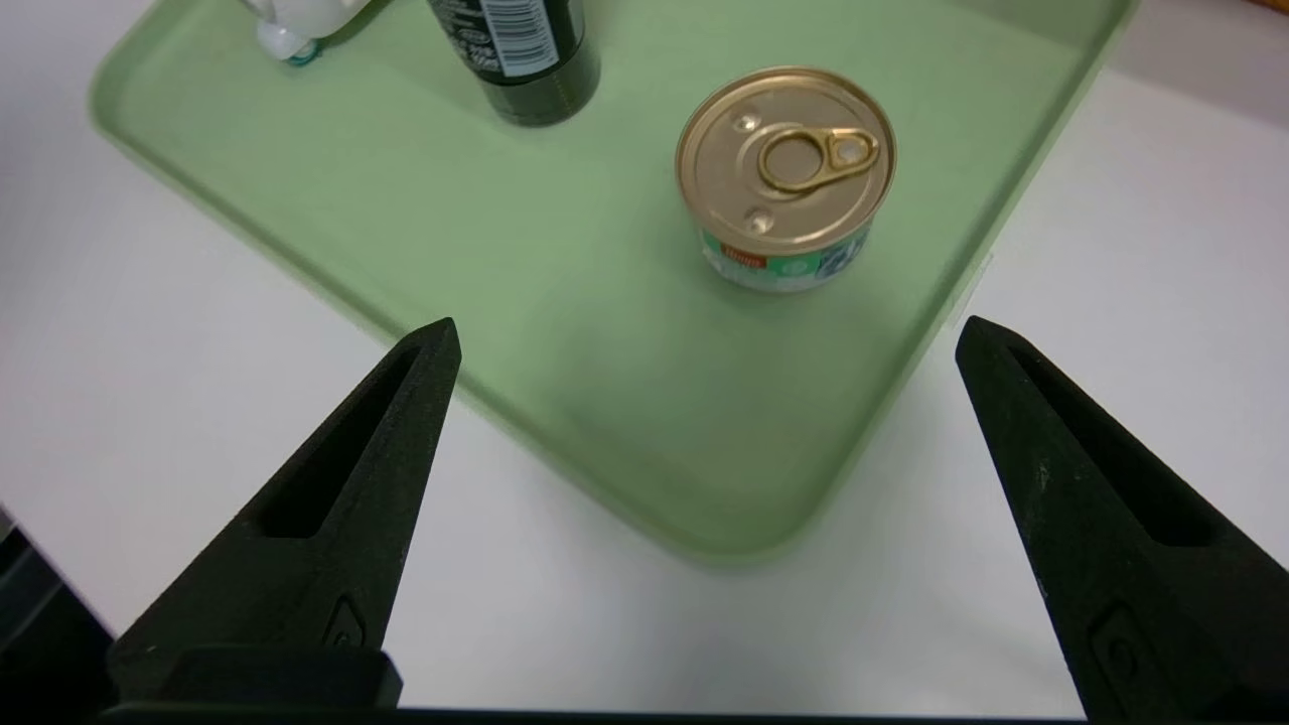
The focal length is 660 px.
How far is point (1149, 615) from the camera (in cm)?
6.8
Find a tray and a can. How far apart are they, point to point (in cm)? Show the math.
Tray: pixel (700, 391), depth ~ 21.9 cm
Can: pixel (785, 149), depth ~ 20.0 cm
Difference across the image ~ 7.9 cm
Depth difference = 21.9 - 20.0 = 1.9 cm
Total distance = sqrt(difference across the image**2 + depth difference**2) = sqrt(7.9**2 + 1.9**2) = 8.1 cm
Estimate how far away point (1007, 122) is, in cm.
22.7
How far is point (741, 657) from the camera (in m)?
0.194
